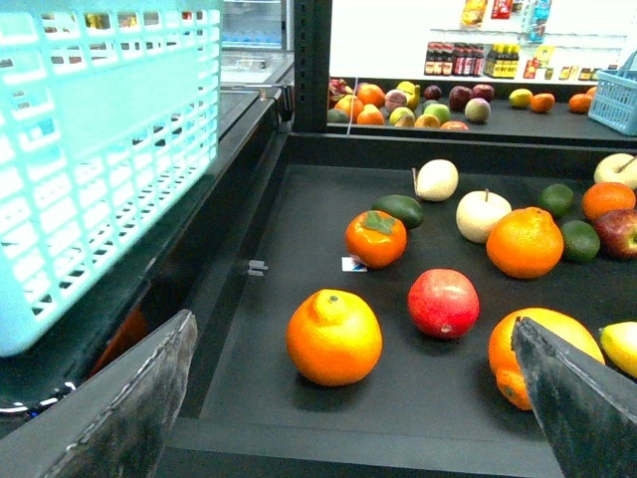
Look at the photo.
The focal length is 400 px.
**Going 0.07 meters along the direction the fingers point: short of the light blue plastic lattice basket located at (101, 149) still?**
yes

**Going 0.3 meters along the direction the fingers point: short of the knobbed round orange citrus still?**
no

**Going 0.53 meters along the direction the fingers point: short of the round red pomegranate-like fruit still?**
no

**How far laterally do the gripper fingers have to travel to be aligned with the round red pomegranate-like fruit? [m] Just the number. Positive means right.**
+0.139

**If you want to line up with the light blue plastic lattice basket, is it a left or a right move?**
left

**What's the vertical misalignment between the gripper heading and the knobbed round orange citrus, seen in the wrist cam? [m] Just the number. Count down as positive.**
+0.206

